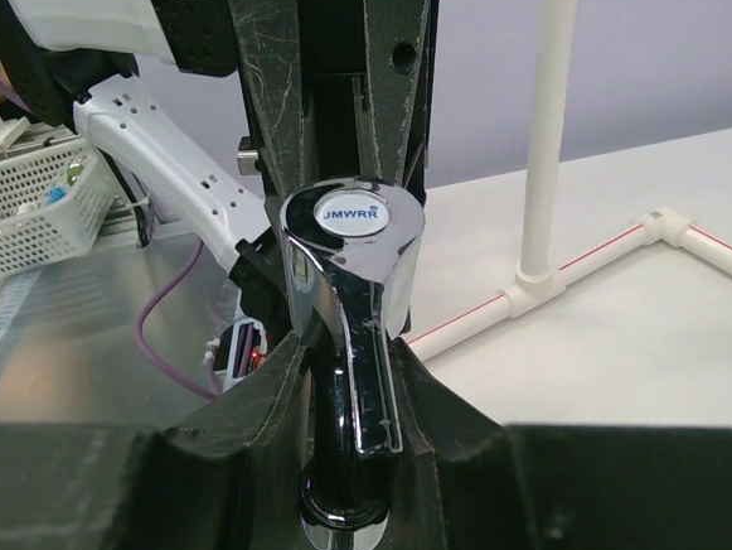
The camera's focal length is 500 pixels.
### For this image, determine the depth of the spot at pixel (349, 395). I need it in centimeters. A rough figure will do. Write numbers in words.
ten centimetres

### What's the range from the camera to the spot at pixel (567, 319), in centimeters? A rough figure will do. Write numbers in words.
fifty-one centimetres

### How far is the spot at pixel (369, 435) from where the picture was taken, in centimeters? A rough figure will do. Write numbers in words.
ten centimetres

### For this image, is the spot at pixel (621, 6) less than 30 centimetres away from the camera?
no

